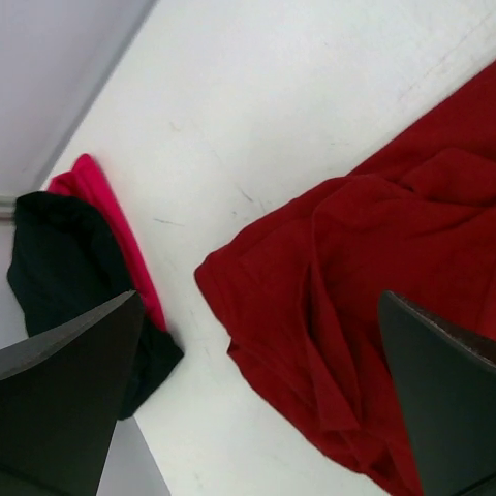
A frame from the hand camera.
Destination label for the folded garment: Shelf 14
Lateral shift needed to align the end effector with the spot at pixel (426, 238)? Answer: right by 10.3 cm
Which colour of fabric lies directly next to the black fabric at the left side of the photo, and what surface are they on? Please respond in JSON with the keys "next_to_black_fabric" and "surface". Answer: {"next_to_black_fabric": "bright pink-red fabric", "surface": "white surface"}
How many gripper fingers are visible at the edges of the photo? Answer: Two gripper fingers are visible.
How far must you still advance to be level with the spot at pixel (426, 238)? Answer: 8.5 cm
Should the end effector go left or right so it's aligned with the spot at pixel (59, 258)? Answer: left
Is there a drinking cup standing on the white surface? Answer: No, there is not.
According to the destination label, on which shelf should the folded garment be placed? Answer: Shelf 14.
